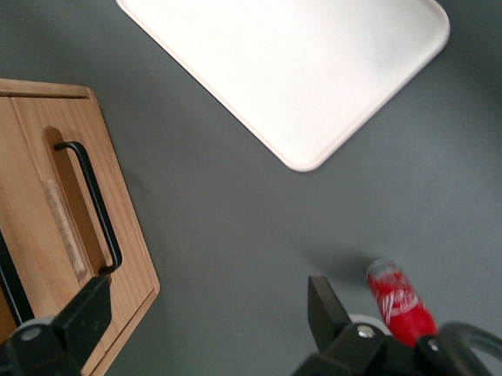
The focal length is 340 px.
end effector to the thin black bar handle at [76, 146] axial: 24 cm
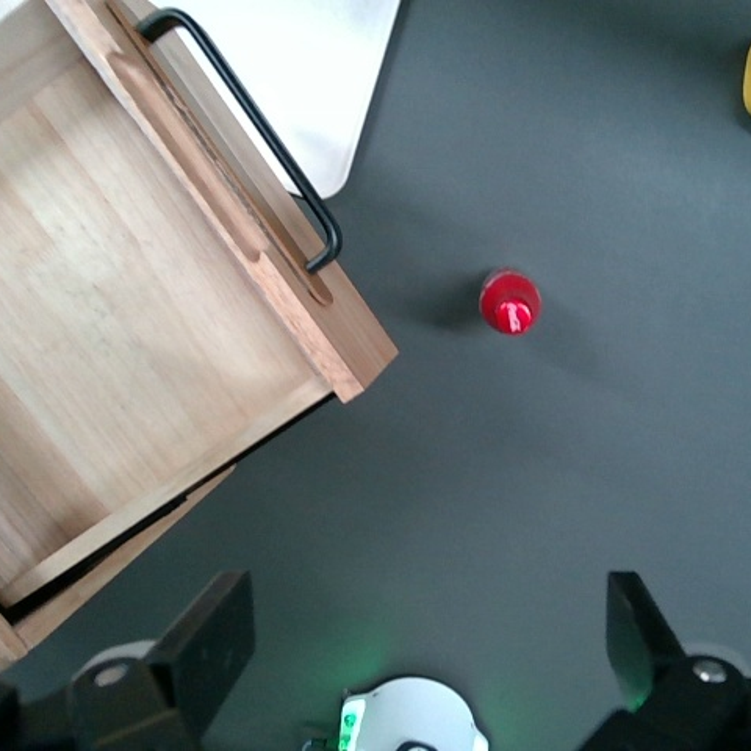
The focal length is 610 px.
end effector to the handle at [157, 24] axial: 21 cm
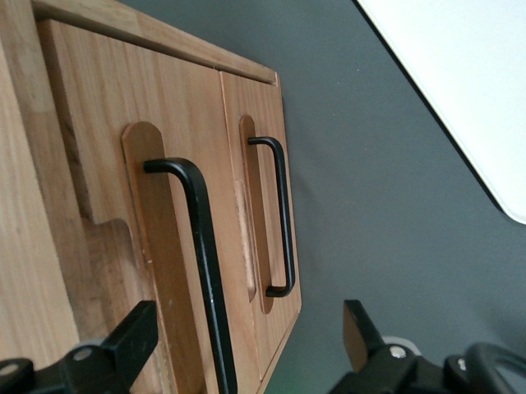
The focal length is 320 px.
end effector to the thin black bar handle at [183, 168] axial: 2 cm
